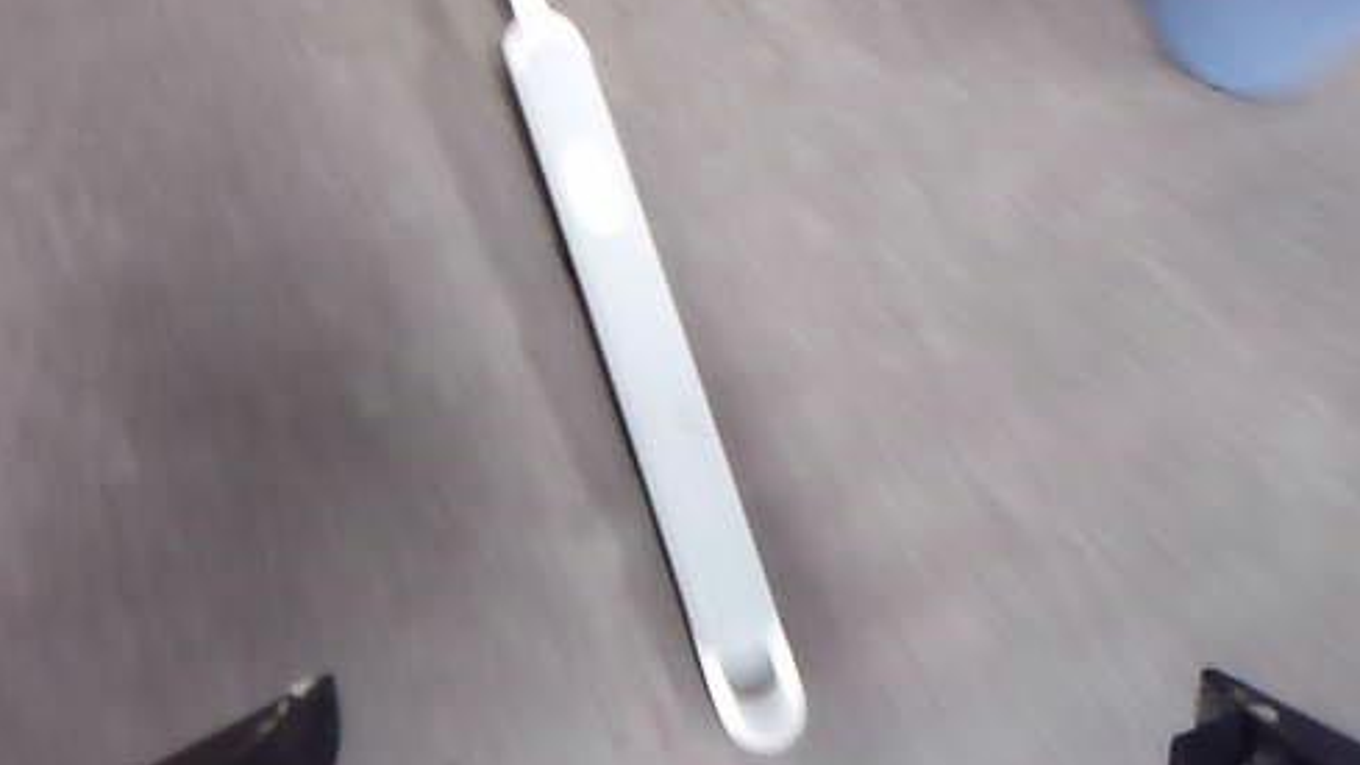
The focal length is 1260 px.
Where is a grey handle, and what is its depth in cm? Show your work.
Pixel: (741, 649)
Endpoints: (536, 15), (774, 748)
Size in the image = √((774 - 536)² + (748 - 15)²) = 771 px
True size ≈ 17.7 cm
Depth = focal length · true size / size in the image = 1260 · 17.7 / 771 = 28.9 cm
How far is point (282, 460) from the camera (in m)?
0.27
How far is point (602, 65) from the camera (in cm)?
32.0
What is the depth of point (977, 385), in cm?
31.4
